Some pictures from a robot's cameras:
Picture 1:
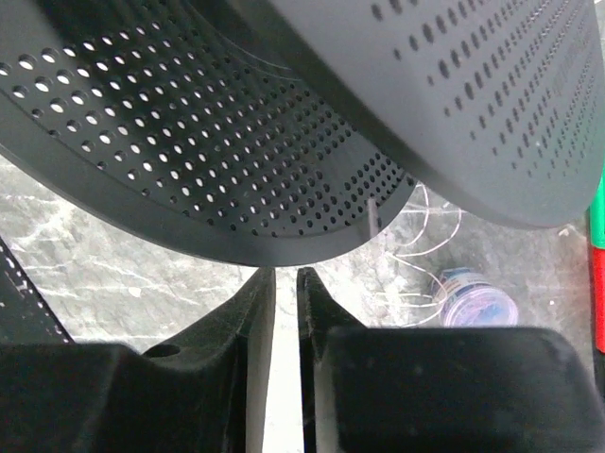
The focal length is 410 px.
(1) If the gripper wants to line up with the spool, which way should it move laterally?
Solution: right
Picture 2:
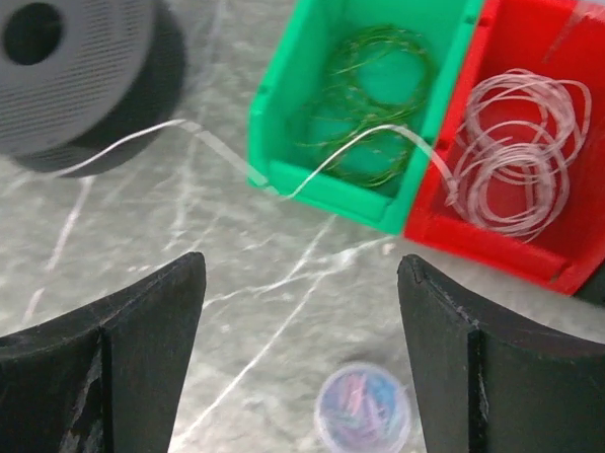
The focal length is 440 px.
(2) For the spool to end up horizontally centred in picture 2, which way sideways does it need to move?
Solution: right
